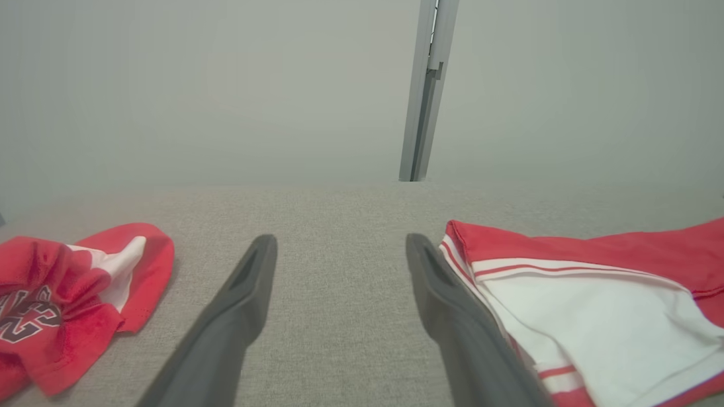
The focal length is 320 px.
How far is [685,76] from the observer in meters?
0.750

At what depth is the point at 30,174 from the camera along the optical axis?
2.093ft

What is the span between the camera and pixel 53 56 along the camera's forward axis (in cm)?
55.6

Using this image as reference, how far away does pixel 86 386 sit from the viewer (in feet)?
0.560

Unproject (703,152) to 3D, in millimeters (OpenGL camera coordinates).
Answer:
(893, 134, -852)

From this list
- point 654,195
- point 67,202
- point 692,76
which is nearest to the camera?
point 67,202

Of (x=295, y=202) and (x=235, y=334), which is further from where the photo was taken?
(x=295, y=202)

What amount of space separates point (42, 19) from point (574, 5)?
0.985m

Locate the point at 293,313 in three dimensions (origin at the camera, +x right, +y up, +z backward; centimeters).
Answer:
(-4.9, -7.9, -22.8)

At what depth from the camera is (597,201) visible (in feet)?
1.441

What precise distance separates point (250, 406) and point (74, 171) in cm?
75.1

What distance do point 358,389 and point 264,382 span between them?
0.182 ft

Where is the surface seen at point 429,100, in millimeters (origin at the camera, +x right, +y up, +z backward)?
(145, 221, -719)

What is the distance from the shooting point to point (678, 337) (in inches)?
7.89

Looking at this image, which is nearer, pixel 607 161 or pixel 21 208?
pixel 21 208

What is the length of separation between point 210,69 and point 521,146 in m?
0.696

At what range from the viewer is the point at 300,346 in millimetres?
206

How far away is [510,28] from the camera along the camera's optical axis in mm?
666

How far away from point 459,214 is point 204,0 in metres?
0.564

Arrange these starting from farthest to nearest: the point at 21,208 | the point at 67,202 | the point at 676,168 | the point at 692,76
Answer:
1. the point at 676,168
2. the point at 692,76
3. the point at 21,208
4. the point at 67,202

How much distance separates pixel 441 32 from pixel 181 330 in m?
0.676

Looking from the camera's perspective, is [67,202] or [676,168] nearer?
[67,202]

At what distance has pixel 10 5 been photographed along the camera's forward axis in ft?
1.667
